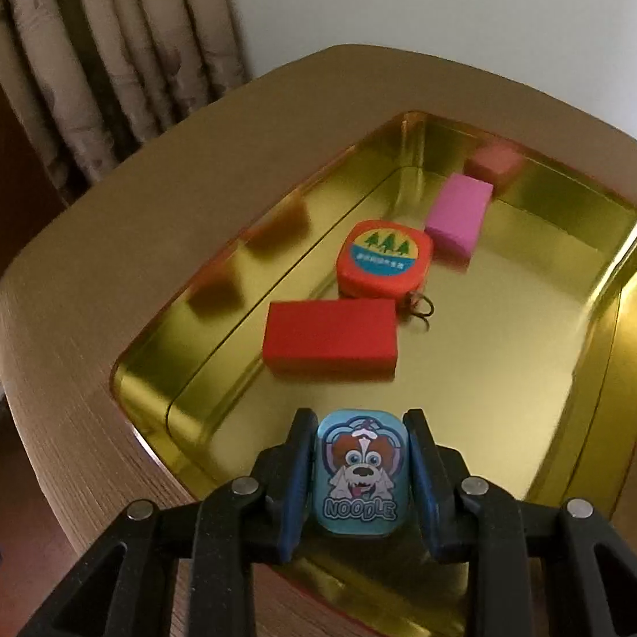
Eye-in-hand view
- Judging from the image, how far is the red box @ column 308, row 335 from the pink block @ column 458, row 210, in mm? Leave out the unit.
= 109
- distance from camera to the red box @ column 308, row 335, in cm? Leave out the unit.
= 15
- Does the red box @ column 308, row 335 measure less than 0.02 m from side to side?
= Nope
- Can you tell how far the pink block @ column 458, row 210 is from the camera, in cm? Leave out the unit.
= 19
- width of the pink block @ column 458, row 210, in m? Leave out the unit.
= 0.03
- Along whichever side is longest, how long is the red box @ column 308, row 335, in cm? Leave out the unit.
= 6
